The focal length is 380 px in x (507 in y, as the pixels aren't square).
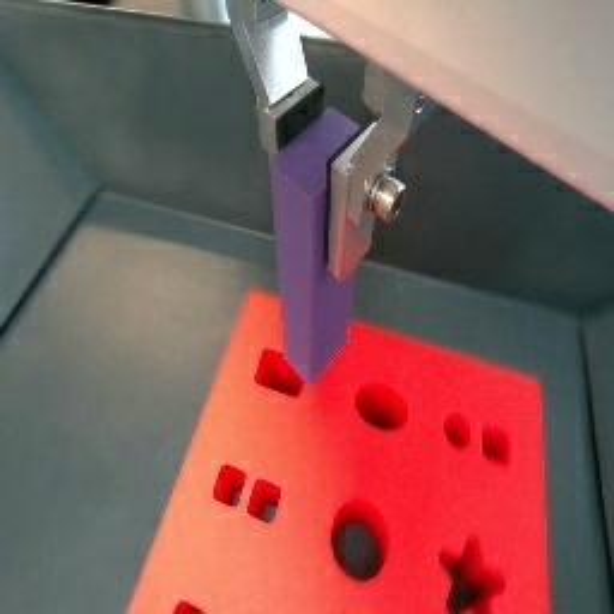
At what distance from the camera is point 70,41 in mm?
363

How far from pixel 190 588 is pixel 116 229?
31.6 centimetres

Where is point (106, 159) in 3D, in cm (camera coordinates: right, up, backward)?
(-22.3, 12.7, -42.8)

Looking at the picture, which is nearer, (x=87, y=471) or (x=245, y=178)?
(x=87, y=471)

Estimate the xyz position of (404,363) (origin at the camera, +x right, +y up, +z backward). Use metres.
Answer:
(0.078, -0.032, -0.280)

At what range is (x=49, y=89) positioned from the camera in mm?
400

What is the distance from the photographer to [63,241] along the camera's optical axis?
0.420m

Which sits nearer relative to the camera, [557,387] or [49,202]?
[557,387]

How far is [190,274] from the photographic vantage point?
39.1 centimetres

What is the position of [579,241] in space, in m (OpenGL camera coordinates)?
(0.234, 0.041, -0.311)

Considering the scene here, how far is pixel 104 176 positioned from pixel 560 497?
0.511 metres

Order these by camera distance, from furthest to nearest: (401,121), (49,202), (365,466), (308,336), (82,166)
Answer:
(82,166) > (49,202) > (365,466) > (308,336) > (401,121)

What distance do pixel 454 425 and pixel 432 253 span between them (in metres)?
0.142

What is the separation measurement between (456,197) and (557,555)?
0.219 metres

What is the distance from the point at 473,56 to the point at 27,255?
18.00 inches

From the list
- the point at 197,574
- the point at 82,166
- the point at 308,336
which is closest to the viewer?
the point at 308,336

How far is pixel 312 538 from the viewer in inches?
9.07

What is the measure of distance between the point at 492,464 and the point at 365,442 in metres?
0.083

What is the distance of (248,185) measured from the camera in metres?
0.389

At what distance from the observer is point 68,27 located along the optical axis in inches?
14.03

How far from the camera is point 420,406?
26.5 centimetres

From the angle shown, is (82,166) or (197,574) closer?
(197,574)

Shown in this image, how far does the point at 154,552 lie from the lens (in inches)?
9.05
